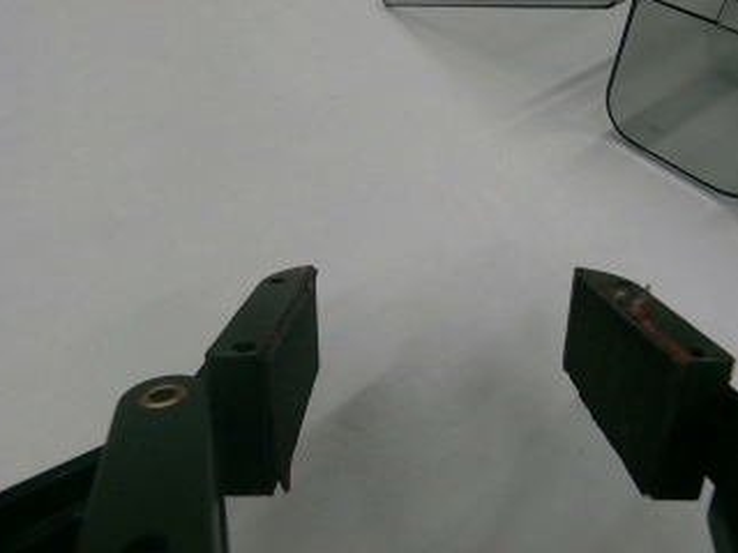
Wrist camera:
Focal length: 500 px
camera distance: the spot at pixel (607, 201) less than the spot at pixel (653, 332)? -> no
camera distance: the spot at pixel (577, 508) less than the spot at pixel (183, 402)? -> no
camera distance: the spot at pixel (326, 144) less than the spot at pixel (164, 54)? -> yes
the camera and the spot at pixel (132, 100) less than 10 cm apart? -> no
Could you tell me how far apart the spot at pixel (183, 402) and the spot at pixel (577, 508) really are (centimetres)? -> 8.1 cm
